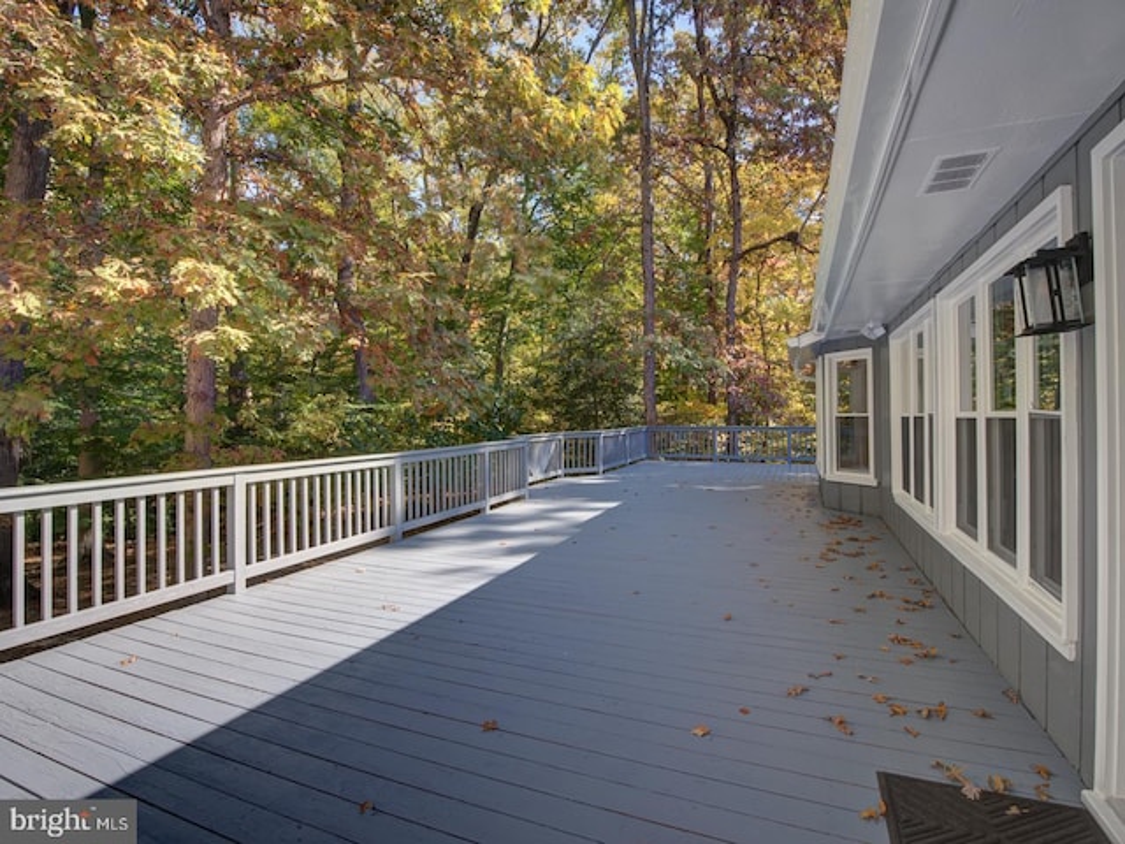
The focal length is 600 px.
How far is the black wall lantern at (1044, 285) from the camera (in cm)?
201.8
